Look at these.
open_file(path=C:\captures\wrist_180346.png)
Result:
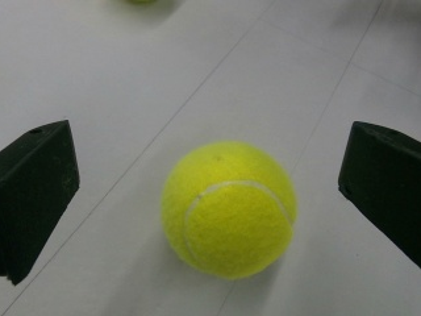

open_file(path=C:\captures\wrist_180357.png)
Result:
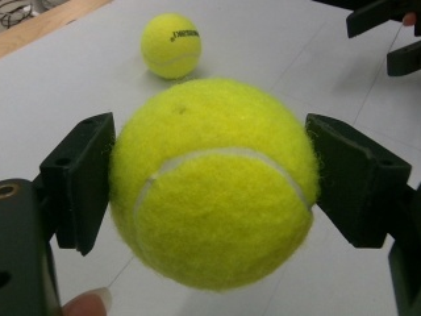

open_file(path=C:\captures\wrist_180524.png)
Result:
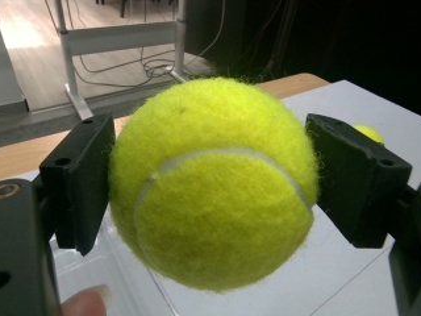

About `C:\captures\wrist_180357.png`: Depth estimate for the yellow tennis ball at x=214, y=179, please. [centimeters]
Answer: 7.3 centimeters
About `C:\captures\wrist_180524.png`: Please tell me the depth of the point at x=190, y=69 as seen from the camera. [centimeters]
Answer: 228.1 centimeters
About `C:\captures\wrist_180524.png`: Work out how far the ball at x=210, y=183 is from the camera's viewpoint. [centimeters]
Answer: 7.4 centimeters
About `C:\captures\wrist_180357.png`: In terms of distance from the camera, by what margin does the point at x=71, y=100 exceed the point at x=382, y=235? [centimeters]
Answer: 20.6 centimeters
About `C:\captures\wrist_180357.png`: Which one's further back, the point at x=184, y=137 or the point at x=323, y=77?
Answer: The point at x=323, y=77
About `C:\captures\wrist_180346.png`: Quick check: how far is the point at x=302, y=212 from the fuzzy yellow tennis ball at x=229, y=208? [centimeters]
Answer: 9.0 centimeters
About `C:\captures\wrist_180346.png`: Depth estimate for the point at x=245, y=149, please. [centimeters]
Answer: 13.3 centimeters
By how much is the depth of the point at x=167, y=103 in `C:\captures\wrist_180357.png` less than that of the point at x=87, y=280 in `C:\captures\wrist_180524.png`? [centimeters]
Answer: 15.7 centimeters
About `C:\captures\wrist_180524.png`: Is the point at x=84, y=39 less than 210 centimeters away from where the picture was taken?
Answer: Yes
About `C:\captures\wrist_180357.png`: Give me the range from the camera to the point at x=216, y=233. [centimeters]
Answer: 7.6 centimeters
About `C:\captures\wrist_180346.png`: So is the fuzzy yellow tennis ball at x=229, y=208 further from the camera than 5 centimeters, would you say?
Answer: Yes
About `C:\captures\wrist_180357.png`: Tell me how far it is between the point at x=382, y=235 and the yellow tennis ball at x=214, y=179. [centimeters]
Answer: 5.3 centimeters
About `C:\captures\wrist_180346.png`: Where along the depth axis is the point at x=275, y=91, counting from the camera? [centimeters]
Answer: 23.4 centimeters
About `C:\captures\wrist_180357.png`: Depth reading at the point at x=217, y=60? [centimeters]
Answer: 35.2 centimeters
